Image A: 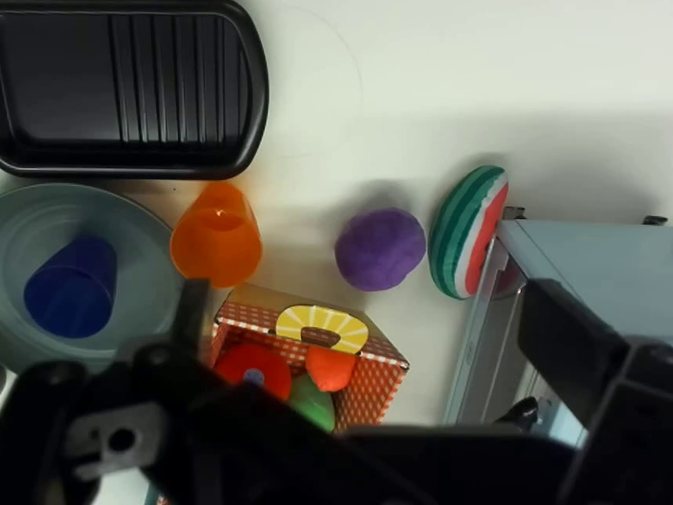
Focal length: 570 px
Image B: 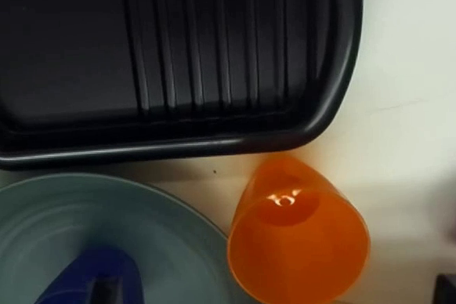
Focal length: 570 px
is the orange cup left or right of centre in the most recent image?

right

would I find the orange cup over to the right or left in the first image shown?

left

